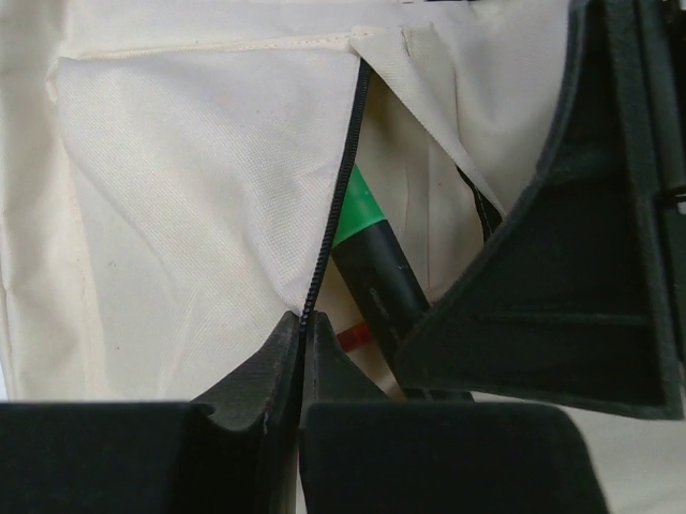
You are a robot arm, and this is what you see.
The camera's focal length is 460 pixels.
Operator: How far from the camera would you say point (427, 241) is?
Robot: Approximately 225 millimeters.
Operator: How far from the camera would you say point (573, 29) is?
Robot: Approximately 105 millimeters.
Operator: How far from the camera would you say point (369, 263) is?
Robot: Approximately 167 millimeters.
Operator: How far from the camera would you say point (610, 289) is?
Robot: Approximately 115 millimeters.
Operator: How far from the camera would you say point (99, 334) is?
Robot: Approximately 223 millimeters.
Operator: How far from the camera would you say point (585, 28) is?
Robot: Approximately 104 millimeters.
